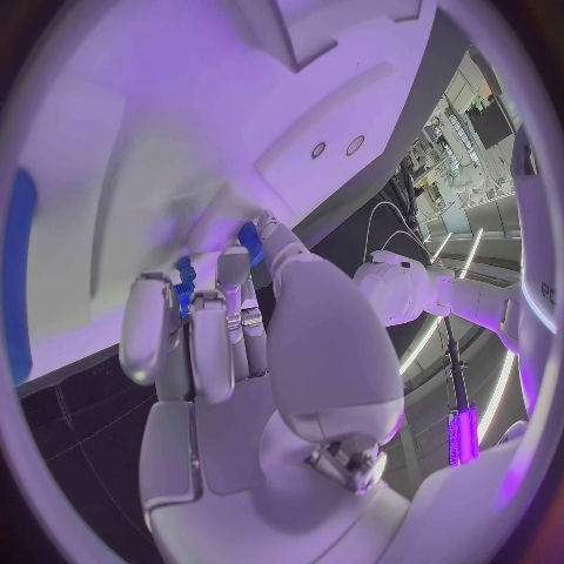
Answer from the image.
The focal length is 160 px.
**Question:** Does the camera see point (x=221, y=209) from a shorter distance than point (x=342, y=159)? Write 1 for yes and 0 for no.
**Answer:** 1

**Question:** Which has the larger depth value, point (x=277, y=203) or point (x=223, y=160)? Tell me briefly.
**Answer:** Point (x=277, y=203), by depth.

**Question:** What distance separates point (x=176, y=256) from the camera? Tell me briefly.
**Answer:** It's 11.0 cm away.

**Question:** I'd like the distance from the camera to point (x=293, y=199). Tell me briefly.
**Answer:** Approximately 14.2 cm.

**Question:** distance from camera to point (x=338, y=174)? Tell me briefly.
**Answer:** Estimated at 15.8 cm.

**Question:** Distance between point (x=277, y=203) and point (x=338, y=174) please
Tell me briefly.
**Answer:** It comes to 8.2 cm.

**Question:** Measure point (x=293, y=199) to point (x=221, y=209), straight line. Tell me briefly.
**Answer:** They're about 7.3 cm apart.

